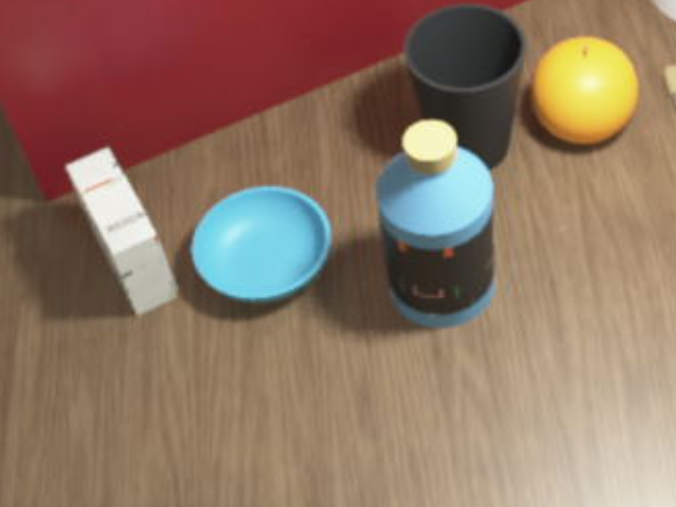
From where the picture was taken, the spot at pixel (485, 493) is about 778 mm away.
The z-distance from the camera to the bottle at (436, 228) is 768 mm.
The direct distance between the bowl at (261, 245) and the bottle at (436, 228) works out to 171 mm.
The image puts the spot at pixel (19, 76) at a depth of 858 mm.
